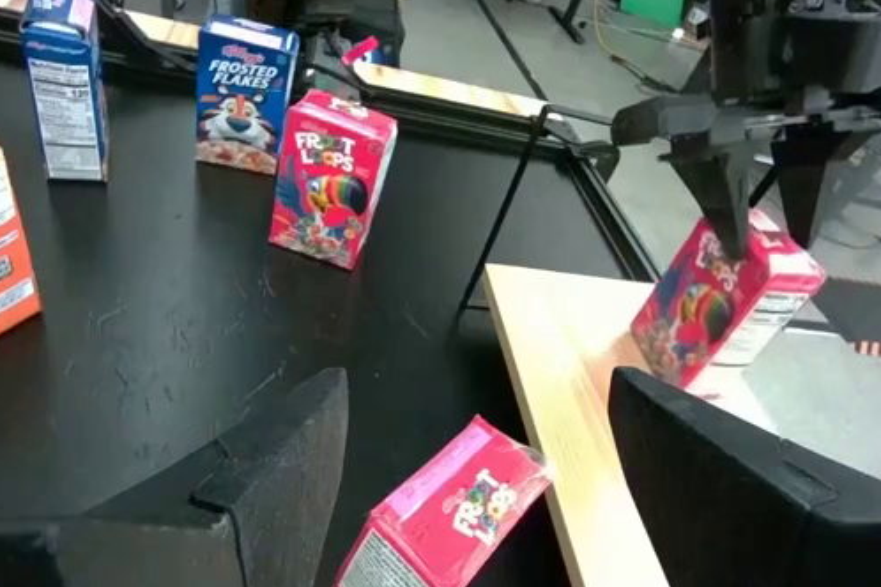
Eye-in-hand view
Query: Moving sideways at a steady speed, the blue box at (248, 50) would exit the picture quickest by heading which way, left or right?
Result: Left.
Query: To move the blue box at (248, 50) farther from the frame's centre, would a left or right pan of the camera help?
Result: Right.
